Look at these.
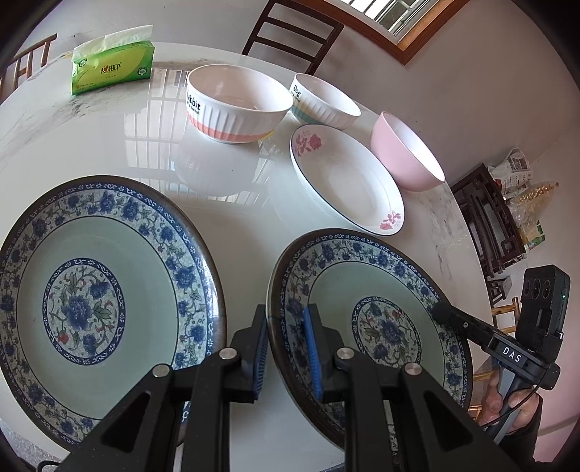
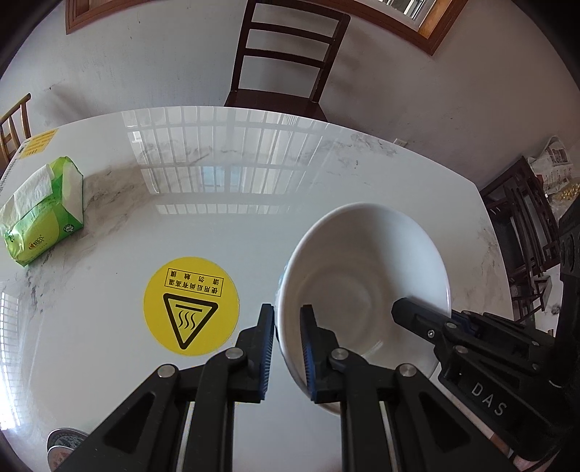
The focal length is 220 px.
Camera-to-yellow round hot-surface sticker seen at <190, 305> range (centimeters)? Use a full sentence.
From the viewpoint of this photo, the yellow round hot-surface sticker seen at <190, 305> is 19.8 centimeters away.
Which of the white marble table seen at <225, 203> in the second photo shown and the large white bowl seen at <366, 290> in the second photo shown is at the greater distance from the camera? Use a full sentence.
Of the white marble table seen at <225, 203> in the second photo shown and the large white bowl seen at <366, 290> in the second photo shown, the more distant from the viewpoint is the white marble table.
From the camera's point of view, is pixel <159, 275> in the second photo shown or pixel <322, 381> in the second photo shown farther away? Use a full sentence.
Between pixel <322, 381> in the second photo shown and pixel <159, 275> in the second photo shown, the more distant from the lens is pixel <159, 275> in the second photo shown.
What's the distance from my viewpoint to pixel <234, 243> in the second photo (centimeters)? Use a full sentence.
Pixel <234, 243> in the second photo lies at roughly 23.3 centimeters from the camera.
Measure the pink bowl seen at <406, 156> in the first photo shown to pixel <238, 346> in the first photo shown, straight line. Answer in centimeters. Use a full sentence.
distance from the pink bowl seen at <406, 156> in the first photo shown to pixel <238, 346> in the first photo shown is roughly 29.6 centimeters
